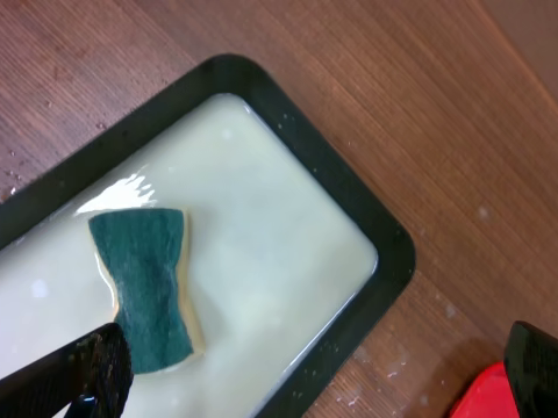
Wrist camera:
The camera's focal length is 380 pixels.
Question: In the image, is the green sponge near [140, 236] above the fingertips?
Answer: Yes.

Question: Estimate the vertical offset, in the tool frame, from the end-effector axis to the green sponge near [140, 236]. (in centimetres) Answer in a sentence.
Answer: Go 2.9cm down.

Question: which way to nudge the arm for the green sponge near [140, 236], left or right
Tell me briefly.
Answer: Hmm, left.

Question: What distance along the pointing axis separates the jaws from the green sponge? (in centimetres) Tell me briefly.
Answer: 10.5cm along the approach axis.

